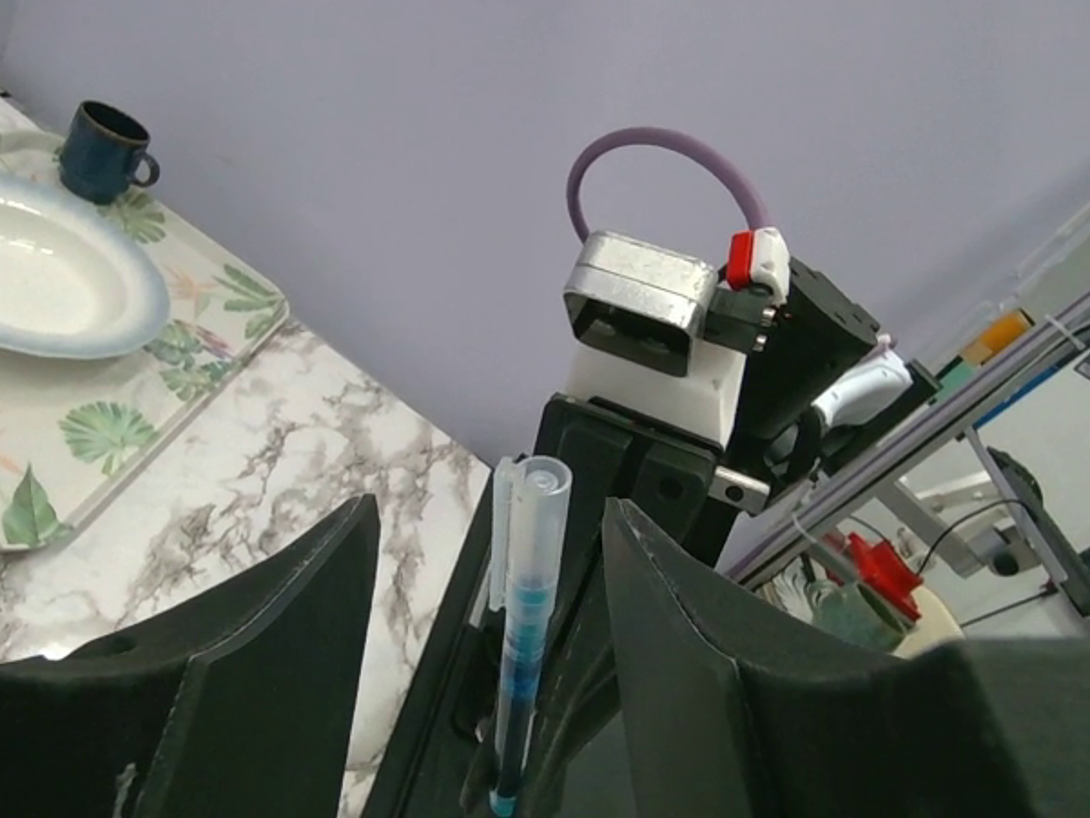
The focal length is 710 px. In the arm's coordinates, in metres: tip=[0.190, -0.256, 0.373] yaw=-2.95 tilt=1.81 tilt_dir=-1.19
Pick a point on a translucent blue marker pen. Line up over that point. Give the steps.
Translucent blue marker pen: at (539, 483)
Where the gripper would land: (491, 513)
Gap right in the picture ≈ -0.001 m
Gap up in the picture ≈ -0.008 m, ignoring height (the point only appears above the landing spot because of the viewpoint)
Picture right, in the arm's axes = (cos(yaw), sin(yaw)) = (cos(-2.95), sin(-2.95)) = (-0.982, -0.190)
Picture up, in the arm's axes = (-sin(yaw), cos(yaw)) = (0.190, -0.982)
Move = gap right · picture right + gap up · picture up = -0.001 · (-0.982, -0.190) + (-0.008) · (0.190, -0.982) = (-0.001, 0.008) m
Target = tip + move = (0.190, -0.256) + (-0.001, 0.008) = (0.189, -0.248) m
Distance to move = √((-0.001)² + 0.008²) = 0.008 m
Lined up to begin with (within 0.02 m)? 0.008 < 0.02, so yes
